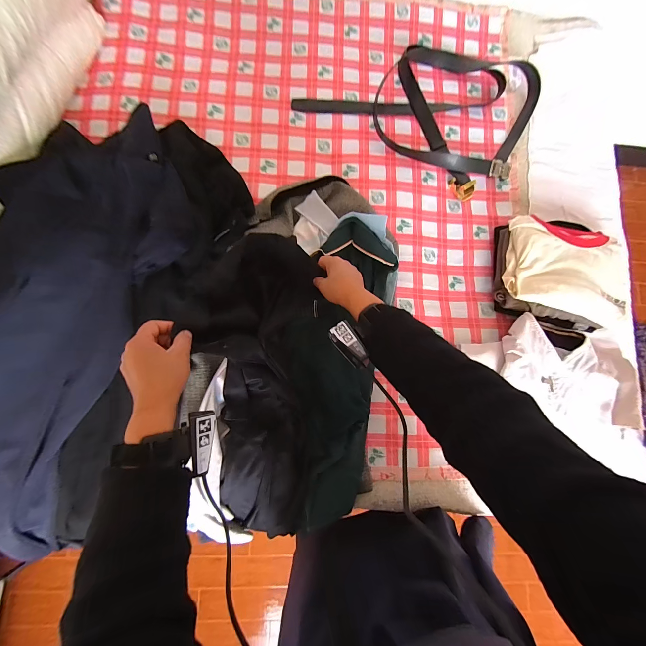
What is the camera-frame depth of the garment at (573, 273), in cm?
61.9
